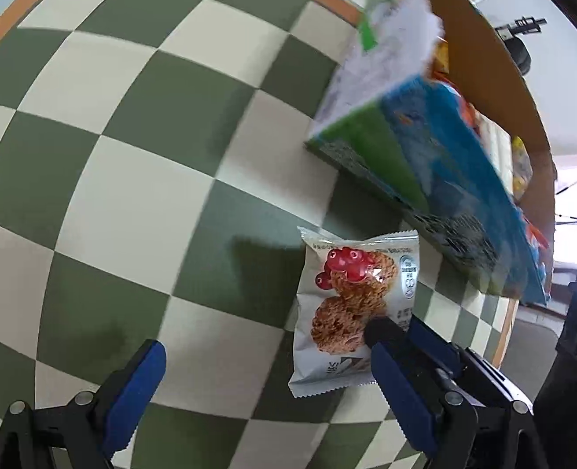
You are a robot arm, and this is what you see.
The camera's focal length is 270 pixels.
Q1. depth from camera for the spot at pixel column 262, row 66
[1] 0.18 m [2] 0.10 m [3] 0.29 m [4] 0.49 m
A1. [1] 0.18 m

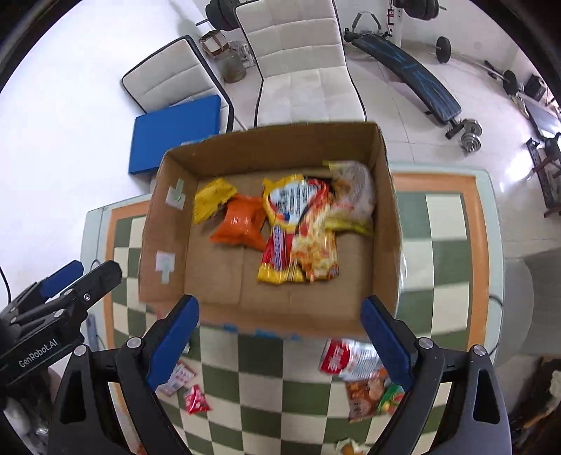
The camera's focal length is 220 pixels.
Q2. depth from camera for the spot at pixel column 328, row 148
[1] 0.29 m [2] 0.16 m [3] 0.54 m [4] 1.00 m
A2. [1] 0.29 m

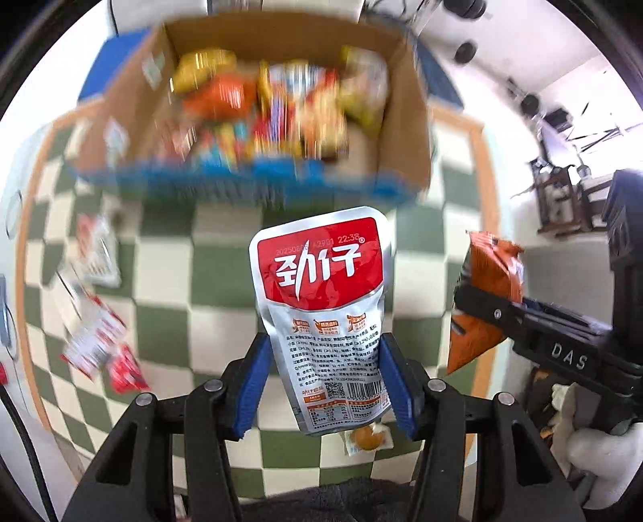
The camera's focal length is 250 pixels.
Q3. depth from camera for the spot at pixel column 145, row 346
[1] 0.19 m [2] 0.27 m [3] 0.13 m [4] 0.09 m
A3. [2] 0.27 m

